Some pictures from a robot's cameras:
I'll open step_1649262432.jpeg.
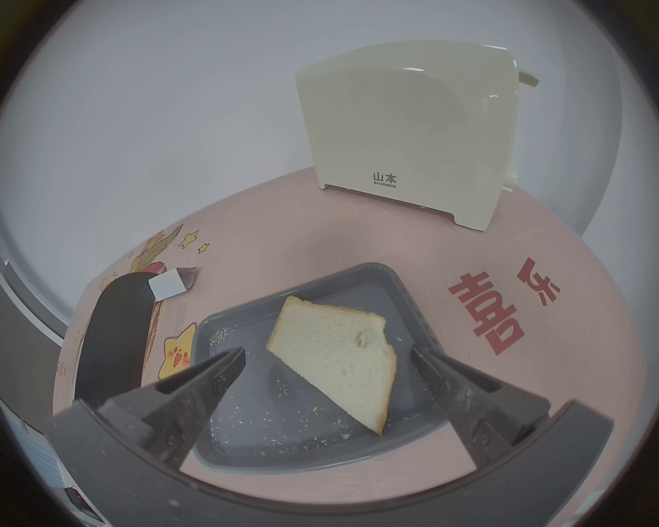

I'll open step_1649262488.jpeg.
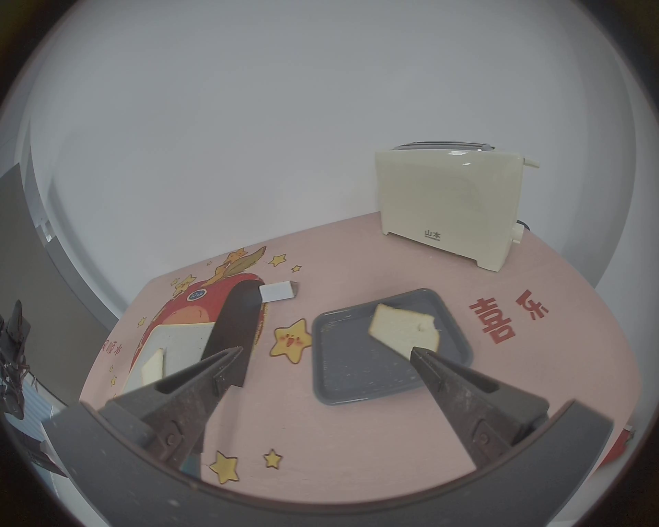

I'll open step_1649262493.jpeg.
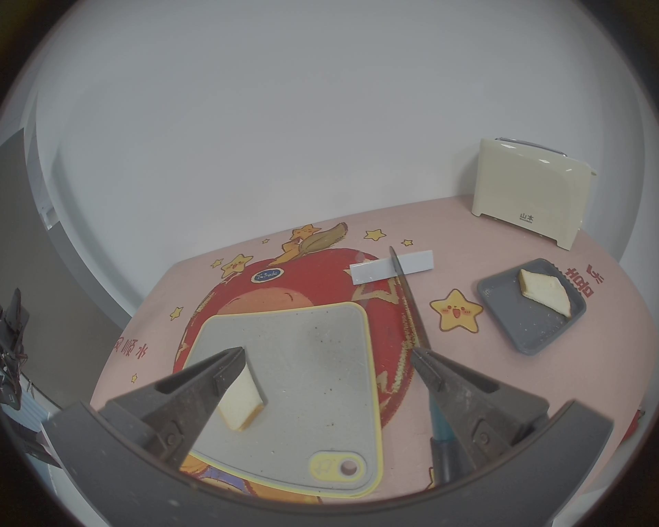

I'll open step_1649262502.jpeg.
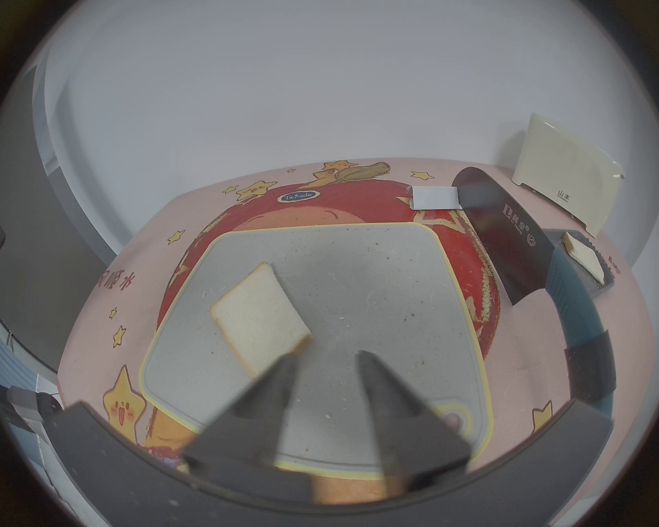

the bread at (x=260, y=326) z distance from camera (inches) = 4.5
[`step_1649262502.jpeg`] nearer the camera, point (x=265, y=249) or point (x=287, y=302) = point (x=287, y=302)
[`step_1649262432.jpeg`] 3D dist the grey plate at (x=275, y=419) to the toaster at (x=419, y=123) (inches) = 9.0
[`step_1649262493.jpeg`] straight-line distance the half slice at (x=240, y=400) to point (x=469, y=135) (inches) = 25.0
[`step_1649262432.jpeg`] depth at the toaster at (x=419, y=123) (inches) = 4.4
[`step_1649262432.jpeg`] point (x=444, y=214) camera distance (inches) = 6.5
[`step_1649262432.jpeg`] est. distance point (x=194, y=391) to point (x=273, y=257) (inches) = 5.3
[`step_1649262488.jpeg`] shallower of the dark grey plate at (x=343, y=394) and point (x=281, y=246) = dark grey plate at (x=343, y=394)
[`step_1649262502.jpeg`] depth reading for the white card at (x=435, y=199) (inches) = 7.2
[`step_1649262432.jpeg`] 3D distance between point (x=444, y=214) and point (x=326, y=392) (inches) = 7.5
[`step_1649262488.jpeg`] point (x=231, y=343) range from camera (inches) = 7.3
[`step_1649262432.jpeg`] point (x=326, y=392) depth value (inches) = 3.2
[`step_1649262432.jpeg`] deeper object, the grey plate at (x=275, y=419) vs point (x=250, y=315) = point (x=250, y=315)
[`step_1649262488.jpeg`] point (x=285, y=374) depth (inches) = 7.0
